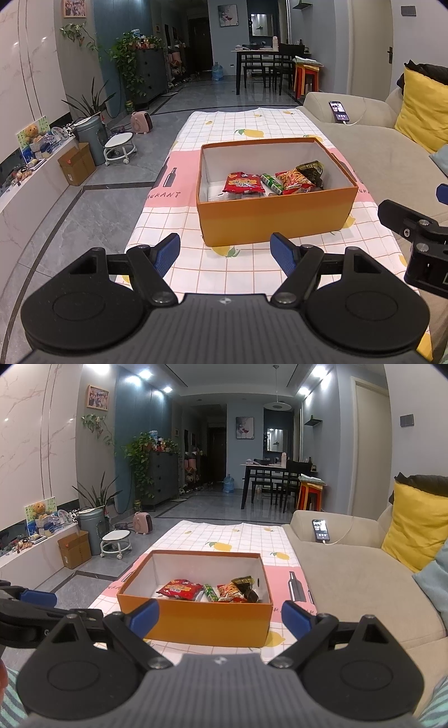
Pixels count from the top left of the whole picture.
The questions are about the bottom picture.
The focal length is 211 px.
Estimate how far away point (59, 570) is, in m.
1.404
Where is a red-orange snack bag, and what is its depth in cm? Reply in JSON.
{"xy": [231, 592], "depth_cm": 49.4}
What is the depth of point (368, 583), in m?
0.589
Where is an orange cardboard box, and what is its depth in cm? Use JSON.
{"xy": [196, 623], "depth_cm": 37.1}
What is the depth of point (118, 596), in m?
0.361
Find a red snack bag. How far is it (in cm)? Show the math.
Position in the image: (179, 589)
Endpoints: (163, 586), (199, 591)
Size in pixels = √((199 − 163)² + (591 − 586)²) = 36 px
Actual size ≈ 9.0 cm
Distance from the camera = focal length × actual size / size in pixels = 211 × 9.0 / 36 = 52.8 cm
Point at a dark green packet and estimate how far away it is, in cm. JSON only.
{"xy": [246, 585], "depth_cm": 49.2}
